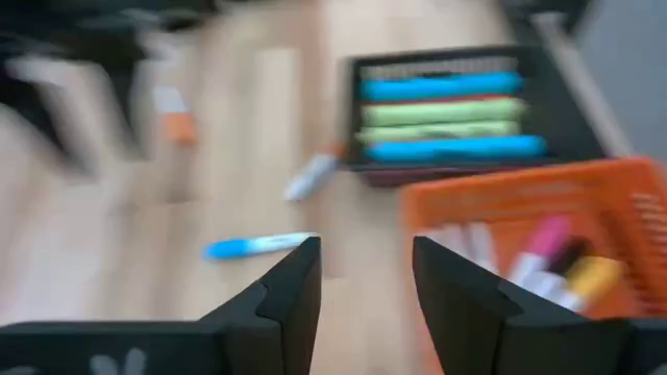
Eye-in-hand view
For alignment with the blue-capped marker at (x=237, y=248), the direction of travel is left.
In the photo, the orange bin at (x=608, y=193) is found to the right of the gripper.
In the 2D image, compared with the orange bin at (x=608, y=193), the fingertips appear lower.
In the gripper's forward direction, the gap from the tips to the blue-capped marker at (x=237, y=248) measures 0.14 m.
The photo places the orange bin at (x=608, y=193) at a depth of 0.22 m.
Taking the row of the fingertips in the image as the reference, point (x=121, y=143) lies above it.
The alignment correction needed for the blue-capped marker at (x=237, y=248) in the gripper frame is 0.09 m to the left and 0.08 m down.
